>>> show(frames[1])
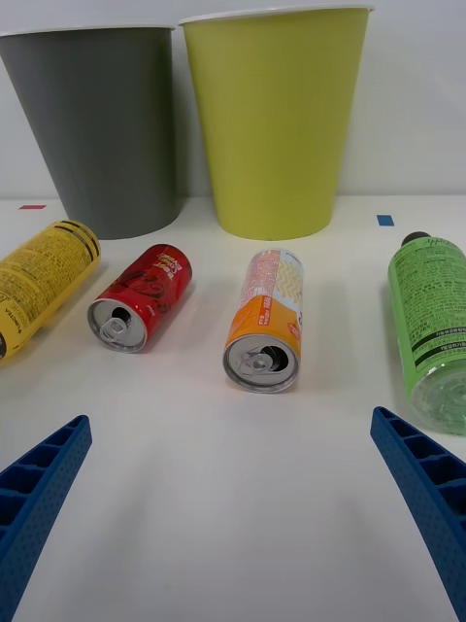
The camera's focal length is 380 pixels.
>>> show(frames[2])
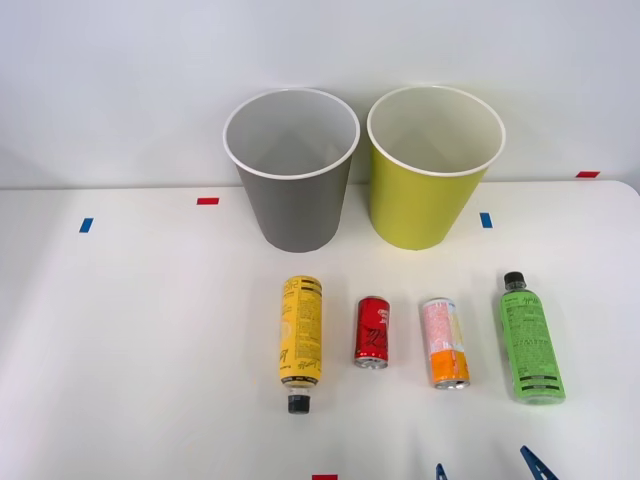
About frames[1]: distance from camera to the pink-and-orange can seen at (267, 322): 25 cm
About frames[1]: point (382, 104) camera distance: 51 cm
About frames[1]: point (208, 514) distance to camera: 20 cm
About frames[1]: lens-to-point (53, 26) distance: 51 cm
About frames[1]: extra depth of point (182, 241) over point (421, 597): 32 cm
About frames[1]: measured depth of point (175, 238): 50 cm
